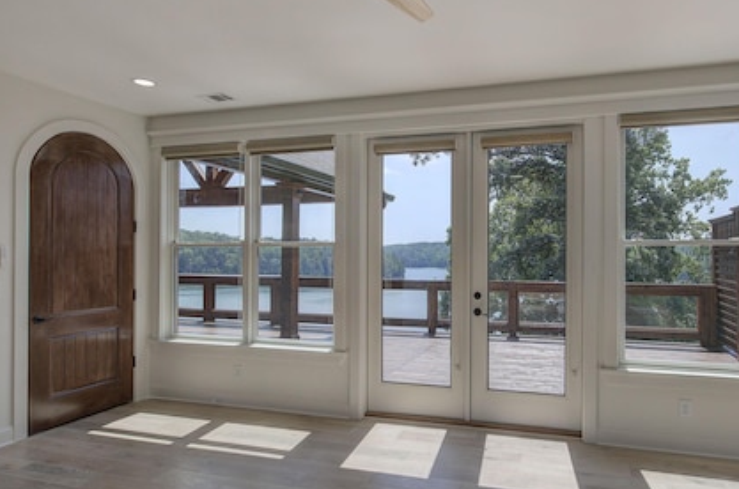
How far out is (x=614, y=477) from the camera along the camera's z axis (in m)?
2.70

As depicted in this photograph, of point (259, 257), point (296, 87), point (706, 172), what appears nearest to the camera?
point (706, 172)

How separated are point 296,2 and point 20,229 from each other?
276cm

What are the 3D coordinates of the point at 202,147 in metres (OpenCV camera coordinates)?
(-1.46, -0.87, 4.67)

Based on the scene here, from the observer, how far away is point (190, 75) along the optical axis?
3665 millimetres

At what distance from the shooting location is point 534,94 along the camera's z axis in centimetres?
333

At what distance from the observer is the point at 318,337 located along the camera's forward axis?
4.30 meters

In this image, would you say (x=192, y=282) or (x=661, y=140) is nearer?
(x=661, y=140)

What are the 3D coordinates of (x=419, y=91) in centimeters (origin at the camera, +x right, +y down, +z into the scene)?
(41, -118, 369)

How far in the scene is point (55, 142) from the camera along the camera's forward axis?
13.5 ft

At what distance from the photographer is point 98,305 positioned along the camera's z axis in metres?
4.42

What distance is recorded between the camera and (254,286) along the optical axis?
4.56 meters

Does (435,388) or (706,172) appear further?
(435,388)

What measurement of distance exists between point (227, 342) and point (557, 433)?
2.98 m

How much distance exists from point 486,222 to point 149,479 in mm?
2808

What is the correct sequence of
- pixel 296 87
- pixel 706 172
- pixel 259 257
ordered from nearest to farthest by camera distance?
pixel 706 172
pixel 296 87
pixel 259 257

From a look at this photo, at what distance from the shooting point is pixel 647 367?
3.17 meters

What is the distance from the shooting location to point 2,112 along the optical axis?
381 centimetres

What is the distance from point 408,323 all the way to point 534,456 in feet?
4.66

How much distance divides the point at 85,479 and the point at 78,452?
0.50 metres

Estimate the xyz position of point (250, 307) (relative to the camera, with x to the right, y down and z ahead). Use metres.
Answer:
(-1.03, 0.57, 4.55)

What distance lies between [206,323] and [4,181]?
1.84m

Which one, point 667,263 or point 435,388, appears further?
point 435,388
